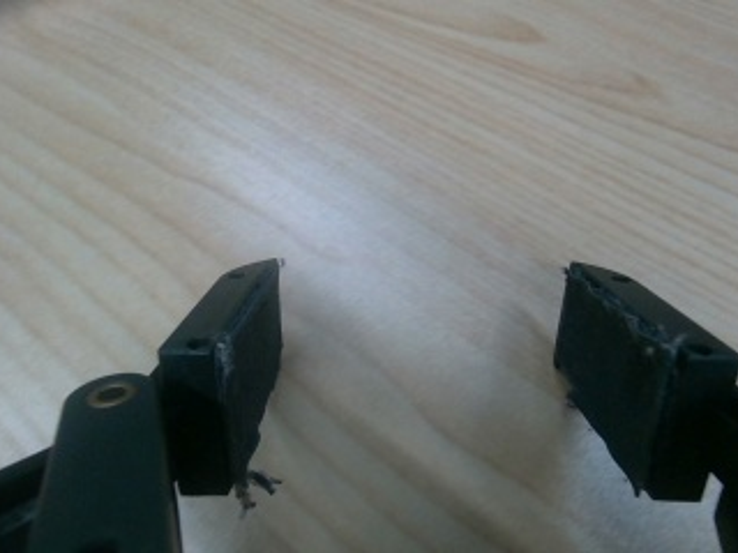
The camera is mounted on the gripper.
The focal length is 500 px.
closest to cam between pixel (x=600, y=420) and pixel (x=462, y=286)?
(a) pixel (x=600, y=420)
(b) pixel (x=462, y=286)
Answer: (a) pixel (x=600, y=420)
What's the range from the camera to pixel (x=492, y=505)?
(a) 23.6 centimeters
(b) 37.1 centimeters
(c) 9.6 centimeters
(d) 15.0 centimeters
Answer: (c) 9.6 centimeters
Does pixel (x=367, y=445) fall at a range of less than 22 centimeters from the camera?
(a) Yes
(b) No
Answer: (a) Yes
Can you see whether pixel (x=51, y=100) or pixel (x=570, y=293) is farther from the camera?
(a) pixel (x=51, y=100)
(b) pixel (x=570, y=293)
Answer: (a) pixel (x=51, y=100)
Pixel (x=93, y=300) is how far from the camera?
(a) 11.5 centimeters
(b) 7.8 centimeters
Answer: (a) 11.5 centimeters
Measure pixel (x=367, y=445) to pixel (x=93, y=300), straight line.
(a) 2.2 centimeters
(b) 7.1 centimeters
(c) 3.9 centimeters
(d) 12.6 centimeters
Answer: (b) 7.1 centimeters
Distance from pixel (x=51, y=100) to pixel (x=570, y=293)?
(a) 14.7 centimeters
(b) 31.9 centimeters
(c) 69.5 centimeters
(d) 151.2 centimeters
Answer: (a) 14.7 centimeters
